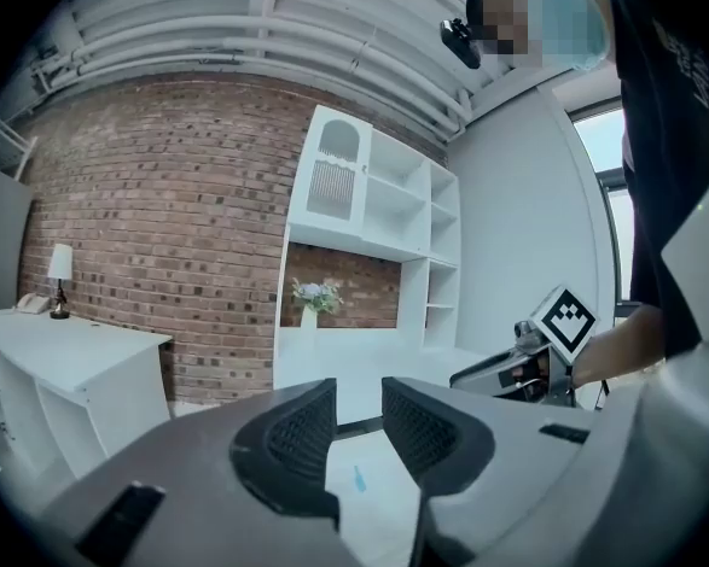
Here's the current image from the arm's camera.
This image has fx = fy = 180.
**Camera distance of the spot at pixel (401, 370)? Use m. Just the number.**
0.642

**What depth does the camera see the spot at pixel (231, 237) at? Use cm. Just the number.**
82.8

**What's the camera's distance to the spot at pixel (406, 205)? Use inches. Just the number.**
40.9

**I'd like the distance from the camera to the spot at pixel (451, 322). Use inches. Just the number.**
41.3

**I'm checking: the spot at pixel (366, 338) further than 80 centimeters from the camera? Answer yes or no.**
Yes

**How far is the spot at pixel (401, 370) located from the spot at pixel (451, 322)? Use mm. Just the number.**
598

